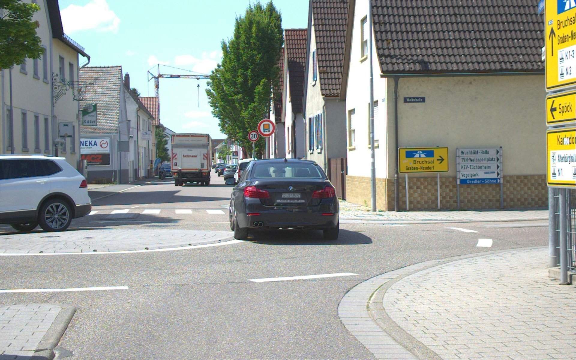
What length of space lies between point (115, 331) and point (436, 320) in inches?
116

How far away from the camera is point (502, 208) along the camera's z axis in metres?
28.2

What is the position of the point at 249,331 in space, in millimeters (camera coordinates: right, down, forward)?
(-327, 1387, 9275)

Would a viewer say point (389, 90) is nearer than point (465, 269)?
No

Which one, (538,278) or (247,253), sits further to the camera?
(247,253)

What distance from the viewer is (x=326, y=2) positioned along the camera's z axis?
45.1 metres

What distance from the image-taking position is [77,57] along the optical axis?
185 feet

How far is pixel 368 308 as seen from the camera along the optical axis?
420 inches

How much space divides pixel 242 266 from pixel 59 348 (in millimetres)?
6450

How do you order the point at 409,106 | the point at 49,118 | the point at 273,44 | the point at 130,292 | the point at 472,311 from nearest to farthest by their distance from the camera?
the point at 472,311, the point at 130,292, the point at 409,106, the point at 49,118, the point at 273,44

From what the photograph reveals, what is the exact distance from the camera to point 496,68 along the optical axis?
2831cm

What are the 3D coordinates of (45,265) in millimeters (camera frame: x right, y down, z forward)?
(-3474, 1274, 14812)

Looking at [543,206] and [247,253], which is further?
[543,206]

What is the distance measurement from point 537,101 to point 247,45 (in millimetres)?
28759

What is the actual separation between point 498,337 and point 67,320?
3.96m

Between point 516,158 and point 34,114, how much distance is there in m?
24.2

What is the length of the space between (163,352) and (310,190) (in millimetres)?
9369

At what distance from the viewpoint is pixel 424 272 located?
13670 millimetres

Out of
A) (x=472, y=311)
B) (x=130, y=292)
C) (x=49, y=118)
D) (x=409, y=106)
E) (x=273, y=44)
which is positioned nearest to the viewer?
(x=472, y=311)

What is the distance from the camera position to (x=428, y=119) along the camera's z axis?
93.1 ft

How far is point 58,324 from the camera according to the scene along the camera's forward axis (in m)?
9.36

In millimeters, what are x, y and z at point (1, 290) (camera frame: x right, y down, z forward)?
(-3353, 1337, 12125)

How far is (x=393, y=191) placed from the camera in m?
28.5
